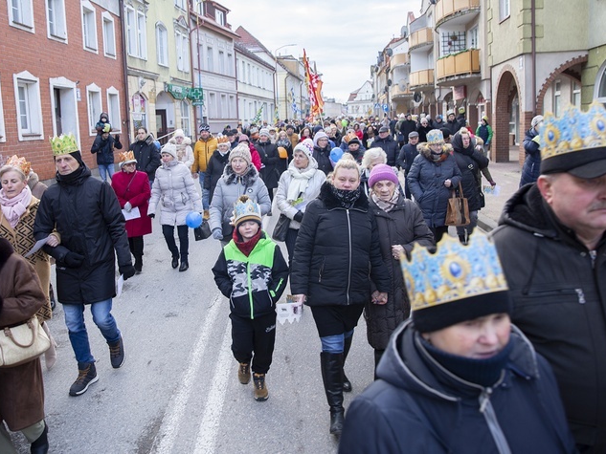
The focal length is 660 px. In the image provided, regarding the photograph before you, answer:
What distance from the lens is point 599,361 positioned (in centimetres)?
232

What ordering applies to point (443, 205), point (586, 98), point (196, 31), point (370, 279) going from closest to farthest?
point (370, 279) < point (443, 205) < point (586, 98) < point (196, 31)

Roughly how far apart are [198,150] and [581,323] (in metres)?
12.0

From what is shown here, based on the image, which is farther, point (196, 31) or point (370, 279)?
point (196, 31)

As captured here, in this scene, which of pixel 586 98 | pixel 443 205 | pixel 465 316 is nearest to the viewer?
pixel 465 316

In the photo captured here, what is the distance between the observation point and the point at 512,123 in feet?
105

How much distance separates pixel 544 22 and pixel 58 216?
59.9 ft

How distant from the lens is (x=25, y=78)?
1818 centimetres

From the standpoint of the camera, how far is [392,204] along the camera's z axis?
5028mm

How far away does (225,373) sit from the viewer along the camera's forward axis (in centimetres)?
577

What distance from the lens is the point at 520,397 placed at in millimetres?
2002

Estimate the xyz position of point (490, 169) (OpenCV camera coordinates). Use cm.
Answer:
(638, -195, 2244)

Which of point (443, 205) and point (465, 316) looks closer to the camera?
point (465, 316)

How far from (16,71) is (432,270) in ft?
59.7

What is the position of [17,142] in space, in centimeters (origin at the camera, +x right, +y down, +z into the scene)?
(-759, -224, 1754)

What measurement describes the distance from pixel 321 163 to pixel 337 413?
7.46 metres

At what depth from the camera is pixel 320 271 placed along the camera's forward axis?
4672mm

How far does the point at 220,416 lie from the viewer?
4917mm

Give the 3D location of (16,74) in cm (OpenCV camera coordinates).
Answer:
(-767, -410, 1767)

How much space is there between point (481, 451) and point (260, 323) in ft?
11.3

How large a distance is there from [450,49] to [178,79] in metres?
14.8

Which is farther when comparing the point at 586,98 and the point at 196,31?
the point at 196,31

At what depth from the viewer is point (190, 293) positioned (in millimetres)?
8444
